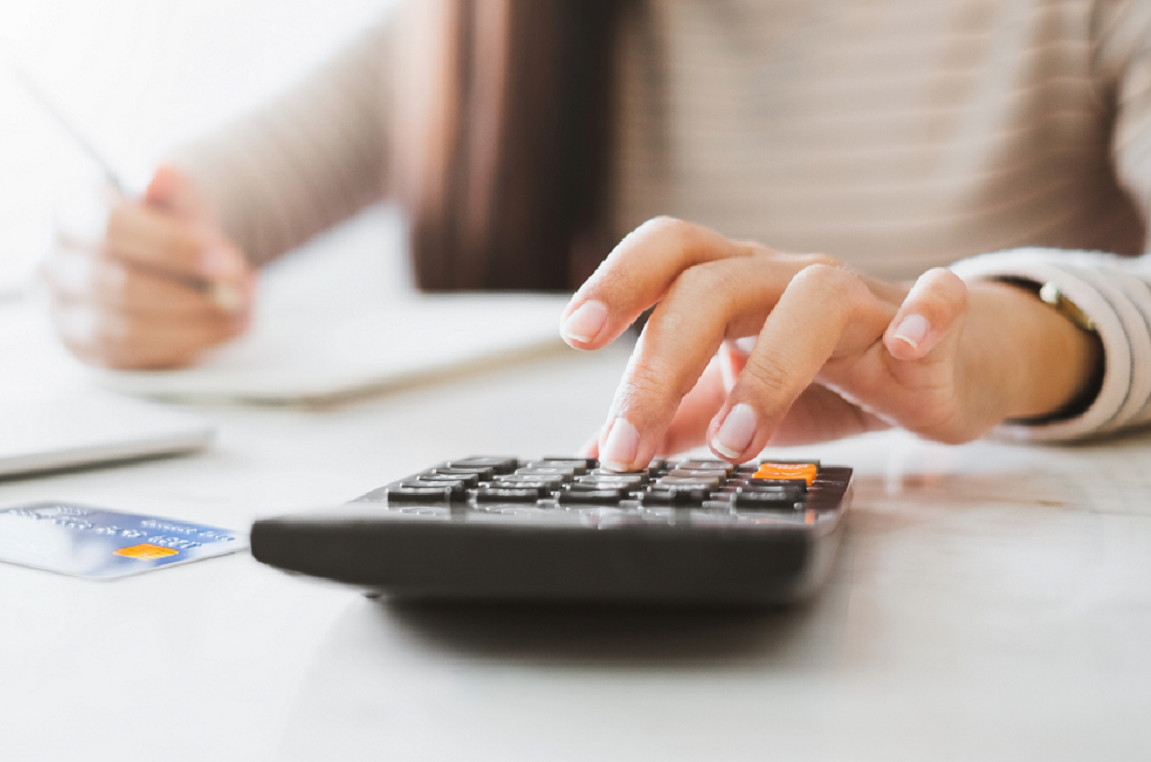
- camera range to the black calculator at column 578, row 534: 10.6in.
